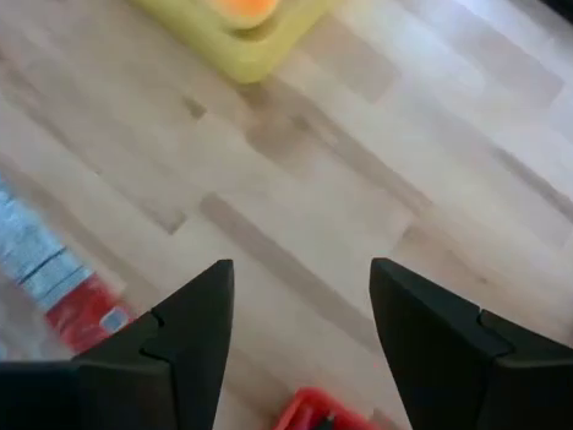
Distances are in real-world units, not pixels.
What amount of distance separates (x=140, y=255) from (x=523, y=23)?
373mm

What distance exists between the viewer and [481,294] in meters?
0.296

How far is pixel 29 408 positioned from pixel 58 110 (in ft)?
1.008

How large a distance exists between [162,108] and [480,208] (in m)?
0.255

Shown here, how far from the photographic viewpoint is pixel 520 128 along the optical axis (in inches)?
12.93

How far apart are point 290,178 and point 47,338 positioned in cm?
19.4

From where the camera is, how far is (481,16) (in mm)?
346

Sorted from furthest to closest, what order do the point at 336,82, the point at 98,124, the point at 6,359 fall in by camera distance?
the point at 336,82 > the point at 98,124 > the point at 6,359

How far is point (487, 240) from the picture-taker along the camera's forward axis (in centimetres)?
30.5

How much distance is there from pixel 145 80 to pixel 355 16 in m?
0.180

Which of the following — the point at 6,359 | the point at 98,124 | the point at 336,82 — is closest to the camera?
the point at 6,359

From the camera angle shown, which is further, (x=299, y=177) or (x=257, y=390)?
(x=299, y=177)

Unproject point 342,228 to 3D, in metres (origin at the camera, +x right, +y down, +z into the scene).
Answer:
(0.041, 0.010, 0.294)

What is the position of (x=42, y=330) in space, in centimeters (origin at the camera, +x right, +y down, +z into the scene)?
(-15.4, 7.3, 24.5)

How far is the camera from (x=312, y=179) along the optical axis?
29.9 centimetres

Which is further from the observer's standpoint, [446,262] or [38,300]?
[446,262]

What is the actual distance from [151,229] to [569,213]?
322 mm

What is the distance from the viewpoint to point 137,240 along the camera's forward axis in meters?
0.276

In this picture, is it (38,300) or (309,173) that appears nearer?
(38,300)

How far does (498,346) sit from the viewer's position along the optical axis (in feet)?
0.205

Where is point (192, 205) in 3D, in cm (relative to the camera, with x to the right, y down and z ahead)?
(-6.8, -0.7, 28.5)

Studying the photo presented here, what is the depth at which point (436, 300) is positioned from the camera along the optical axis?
7.9cm

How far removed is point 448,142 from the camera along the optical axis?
318 millimetres
